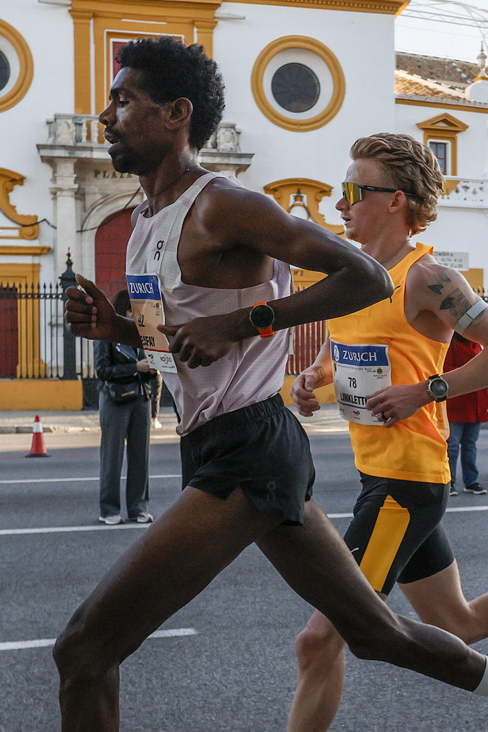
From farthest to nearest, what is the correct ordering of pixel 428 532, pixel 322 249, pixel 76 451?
pixel 76 451 → pixel 428 532 → pixel 322 249

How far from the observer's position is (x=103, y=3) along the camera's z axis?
1189 inches

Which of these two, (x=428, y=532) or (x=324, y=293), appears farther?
(x=428, y=532)

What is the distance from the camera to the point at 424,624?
2820 millimetres

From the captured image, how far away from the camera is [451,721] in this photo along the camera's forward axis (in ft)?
12.2

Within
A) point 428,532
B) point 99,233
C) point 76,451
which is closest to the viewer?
point 428,532

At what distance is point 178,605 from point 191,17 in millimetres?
30342

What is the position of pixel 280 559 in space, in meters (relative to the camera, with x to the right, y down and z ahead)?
(0.09, 0.48, 2.58)

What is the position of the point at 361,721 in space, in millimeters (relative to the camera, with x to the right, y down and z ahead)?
(425, 1284, 3738)

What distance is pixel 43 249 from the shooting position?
1162 inches

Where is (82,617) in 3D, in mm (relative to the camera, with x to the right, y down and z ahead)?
(-366, 572, 2389)

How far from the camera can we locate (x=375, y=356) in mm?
3268

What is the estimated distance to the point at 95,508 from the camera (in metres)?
9.02

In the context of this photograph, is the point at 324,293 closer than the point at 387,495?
Yes

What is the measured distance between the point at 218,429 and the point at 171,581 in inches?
15.0

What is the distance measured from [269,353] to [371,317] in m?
0.75

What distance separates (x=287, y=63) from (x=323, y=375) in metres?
29.6

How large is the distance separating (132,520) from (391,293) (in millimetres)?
5849

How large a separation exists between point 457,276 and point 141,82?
3.68 feet

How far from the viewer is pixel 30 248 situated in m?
29.5

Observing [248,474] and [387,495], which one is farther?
[387,495]

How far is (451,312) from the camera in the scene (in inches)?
125

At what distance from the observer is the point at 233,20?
3123 cm
